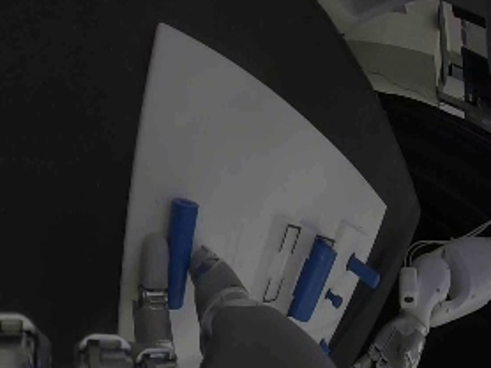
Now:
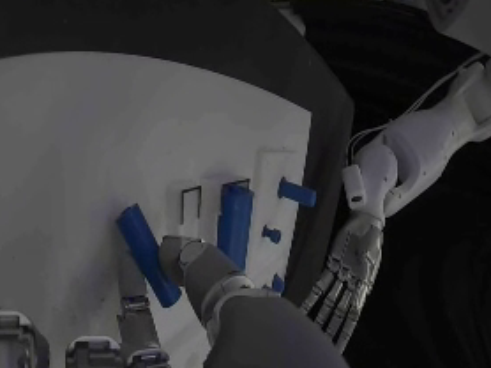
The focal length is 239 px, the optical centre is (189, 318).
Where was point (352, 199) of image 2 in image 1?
[404, 298]
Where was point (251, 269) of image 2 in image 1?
[311, 322]
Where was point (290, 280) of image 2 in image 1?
[333, 349]
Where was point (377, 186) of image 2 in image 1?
[428, 294]
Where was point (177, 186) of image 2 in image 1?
[283, 219]
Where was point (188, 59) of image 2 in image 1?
[314, 120]
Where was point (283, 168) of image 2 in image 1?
[355, 245]
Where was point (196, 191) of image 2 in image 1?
[297, 230]
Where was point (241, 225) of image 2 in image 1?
[321, 276]
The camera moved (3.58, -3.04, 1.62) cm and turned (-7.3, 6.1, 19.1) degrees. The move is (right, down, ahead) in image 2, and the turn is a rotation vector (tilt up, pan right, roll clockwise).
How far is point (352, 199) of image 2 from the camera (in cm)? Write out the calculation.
In image 1: (404, 298)
Lens distortion: too large to triangulate
Depth by eye ≈ 34.9 cm
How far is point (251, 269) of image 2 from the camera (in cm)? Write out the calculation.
In image 1: (311, 322)
Lens distortion: too large to triangulate
Depth by eye ≈ 27.7 cm
